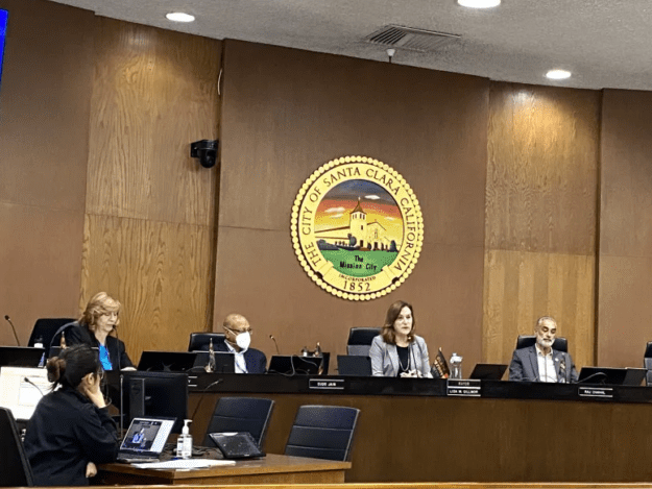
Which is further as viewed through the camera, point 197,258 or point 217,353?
point 197,258

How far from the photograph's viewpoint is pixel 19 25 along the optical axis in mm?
8060

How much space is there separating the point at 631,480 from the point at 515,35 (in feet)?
10.9

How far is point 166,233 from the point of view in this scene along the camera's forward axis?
28.9 feet

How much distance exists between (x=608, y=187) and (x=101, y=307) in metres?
4.91

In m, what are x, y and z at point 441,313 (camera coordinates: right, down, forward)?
(0.93, 0.55, 9.60)

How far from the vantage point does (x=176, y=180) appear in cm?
887

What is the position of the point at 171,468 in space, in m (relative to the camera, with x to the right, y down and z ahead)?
(-0.57, 0.83, 4.47)

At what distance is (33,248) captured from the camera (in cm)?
813

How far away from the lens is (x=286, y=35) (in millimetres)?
8873

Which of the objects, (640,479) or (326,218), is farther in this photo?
(326,218)

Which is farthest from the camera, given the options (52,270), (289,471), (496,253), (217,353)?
(496,253)

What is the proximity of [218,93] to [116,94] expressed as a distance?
79cm

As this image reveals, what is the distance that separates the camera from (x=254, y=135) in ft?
29.7

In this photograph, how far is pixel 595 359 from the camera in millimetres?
9935

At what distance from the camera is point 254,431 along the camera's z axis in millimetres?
5633

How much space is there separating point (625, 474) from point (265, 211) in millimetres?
3382

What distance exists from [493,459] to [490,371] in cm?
58

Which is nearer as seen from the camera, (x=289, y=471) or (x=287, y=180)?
(x=289, y=471)

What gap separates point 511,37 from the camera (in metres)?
8.68

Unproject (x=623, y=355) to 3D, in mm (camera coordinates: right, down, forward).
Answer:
(2476, 921, 9940)

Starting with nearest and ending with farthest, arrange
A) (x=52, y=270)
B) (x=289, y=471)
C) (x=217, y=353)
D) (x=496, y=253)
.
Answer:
(x=289, y=471) → (x=217, y=353) → (x=52, y=270) → (x=496, y=253)

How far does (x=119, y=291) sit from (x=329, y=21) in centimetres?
240
